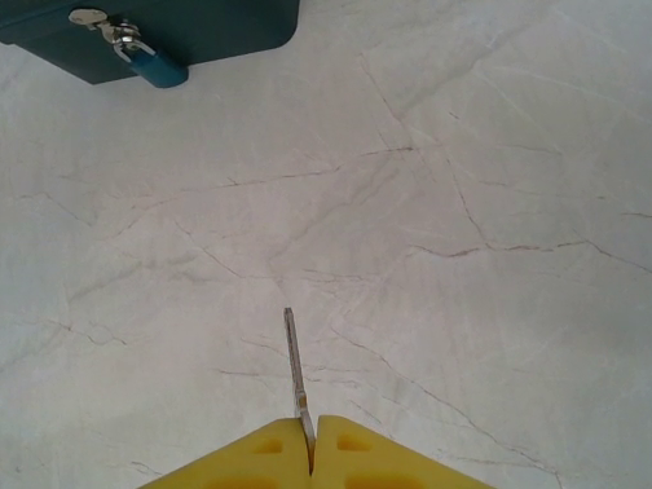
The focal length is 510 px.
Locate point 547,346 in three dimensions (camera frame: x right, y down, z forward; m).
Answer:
(0.084, 0.039, 0.196)

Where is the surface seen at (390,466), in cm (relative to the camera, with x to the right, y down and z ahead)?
(0.9, 3.2, 7.2)

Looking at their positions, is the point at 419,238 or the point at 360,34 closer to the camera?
the point at 419,238

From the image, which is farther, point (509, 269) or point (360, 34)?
point (360, 34)

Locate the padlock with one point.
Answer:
(150, 62)

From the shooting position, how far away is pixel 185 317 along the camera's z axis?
0.273 meters

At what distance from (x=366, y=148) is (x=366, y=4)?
0.247 ft

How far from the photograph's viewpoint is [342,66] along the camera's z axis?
25.7 cm

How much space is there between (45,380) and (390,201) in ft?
0.816

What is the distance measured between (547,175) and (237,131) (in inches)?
6.27

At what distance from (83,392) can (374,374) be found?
188 millimetres

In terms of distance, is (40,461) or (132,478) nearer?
(132,478)

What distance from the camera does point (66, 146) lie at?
1.130 ft

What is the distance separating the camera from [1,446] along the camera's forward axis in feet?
1.063

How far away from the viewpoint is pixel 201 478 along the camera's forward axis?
0.228 feet

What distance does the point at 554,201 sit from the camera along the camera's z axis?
0.204 meters

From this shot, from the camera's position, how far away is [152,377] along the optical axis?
0.909ft

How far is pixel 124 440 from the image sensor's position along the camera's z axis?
278 millimetres

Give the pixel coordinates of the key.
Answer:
(296,364)
